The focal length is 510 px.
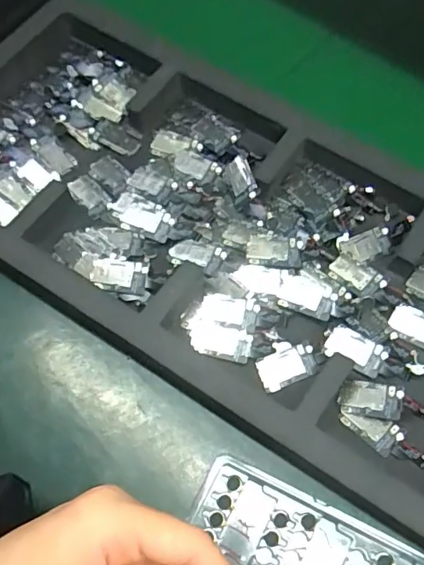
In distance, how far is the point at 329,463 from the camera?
28.3cm

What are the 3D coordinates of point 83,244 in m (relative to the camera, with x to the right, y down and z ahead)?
(-0.090, -0.024, 0.372)

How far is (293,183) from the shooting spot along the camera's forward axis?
0.387 meters

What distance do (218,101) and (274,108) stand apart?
45 millimetres

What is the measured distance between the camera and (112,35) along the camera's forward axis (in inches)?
17.53

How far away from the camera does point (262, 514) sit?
0.293 m

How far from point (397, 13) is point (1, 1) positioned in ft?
1.456

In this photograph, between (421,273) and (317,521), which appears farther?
(421,273)

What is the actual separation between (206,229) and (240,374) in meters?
0.113

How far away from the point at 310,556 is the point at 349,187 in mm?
258

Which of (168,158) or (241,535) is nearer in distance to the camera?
(241,535)

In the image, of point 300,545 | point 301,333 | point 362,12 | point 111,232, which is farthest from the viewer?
point 362,12

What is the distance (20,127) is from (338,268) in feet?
0.891

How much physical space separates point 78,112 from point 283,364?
0.840 feet

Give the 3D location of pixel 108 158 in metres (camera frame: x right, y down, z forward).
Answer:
(-0.079, -0.093, 0.415)

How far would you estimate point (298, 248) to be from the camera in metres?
0.359

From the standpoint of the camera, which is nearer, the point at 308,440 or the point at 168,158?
the point at 308,440

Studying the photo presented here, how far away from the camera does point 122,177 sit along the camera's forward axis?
1.321 ft

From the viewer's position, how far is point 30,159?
408 mm

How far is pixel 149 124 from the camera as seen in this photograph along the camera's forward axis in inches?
16.53

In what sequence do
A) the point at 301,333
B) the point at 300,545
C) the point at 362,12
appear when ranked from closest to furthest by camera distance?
the point at 300,545
the point at 301,333
the point at 362,12

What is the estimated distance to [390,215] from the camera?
378 millimetres

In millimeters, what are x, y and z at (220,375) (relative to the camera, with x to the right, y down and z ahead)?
(6, 61, 317)
